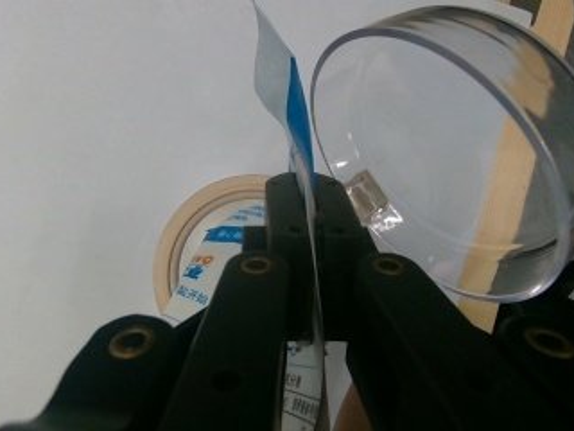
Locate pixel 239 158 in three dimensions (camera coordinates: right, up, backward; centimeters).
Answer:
(-3.1, 3.6, -25.0)

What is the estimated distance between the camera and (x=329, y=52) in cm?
9.8

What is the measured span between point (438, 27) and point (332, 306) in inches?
2.41

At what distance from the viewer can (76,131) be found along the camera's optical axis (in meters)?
0.245

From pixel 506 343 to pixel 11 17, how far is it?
32.1 cm

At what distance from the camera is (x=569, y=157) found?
68mm

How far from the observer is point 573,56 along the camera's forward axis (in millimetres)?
1006

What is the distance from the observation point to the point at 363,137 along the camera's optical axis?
133 millimetres

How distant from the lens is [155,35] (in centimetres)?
25.1

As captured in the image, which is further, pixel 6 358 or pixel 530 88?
pixel 6 358

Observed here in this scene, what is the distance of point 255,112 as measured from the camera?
252 millimetres

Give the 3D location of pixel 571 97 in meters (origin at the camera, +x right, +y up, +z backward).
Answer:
(0.051, 0.021, -0.072)

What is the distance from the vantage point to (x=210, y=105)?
0.822ft

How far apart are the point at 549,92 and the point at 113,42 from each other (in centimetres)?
25.7

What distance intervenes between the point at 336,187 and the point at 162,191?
0.158 meters

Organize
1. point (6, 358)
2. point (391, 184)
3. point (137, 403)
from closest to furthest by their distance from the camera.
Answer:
point (137, 403) → point (391, 184) → point (6, 358)

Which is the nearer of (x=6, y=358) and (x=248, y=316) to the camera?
(x=248, y=316)
